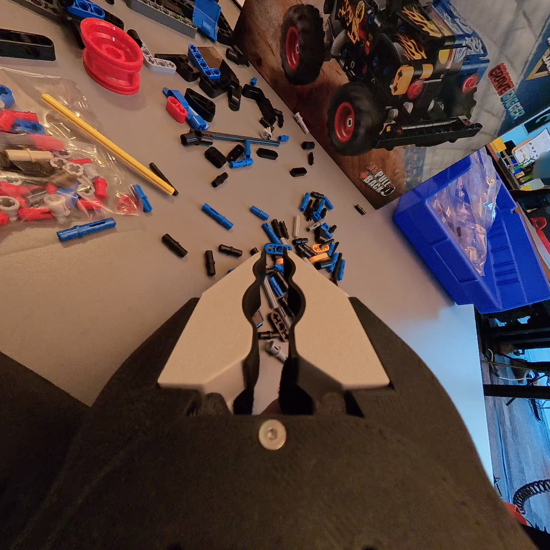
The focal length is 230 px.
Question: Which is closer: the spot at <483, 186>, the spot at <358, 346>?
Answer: The spot at <358, 346>.

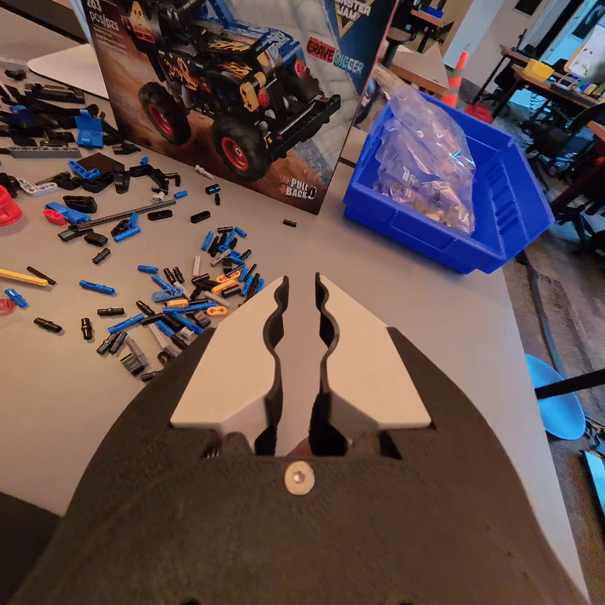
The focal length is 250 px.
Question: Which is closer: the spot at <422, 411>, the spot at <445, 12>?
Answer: The spot at <422, 411>.

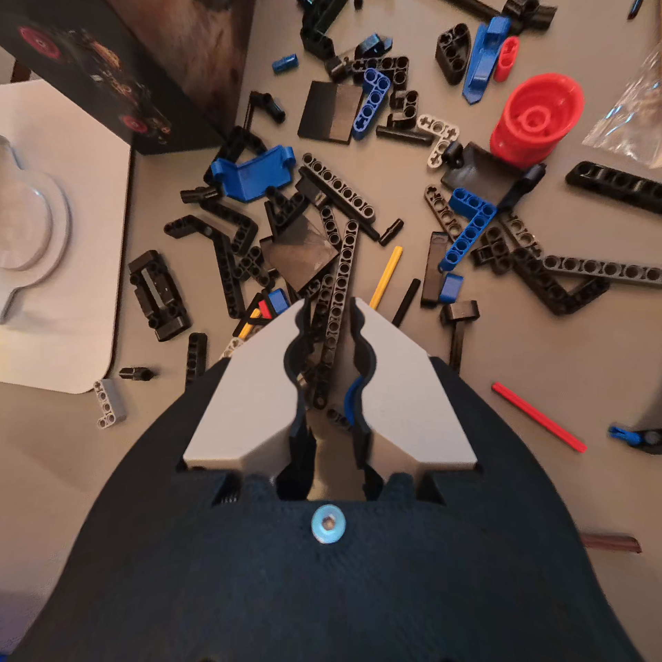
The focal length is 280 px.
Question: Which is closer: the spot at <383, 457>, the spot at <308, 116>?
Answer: The spot at <383, 457>.

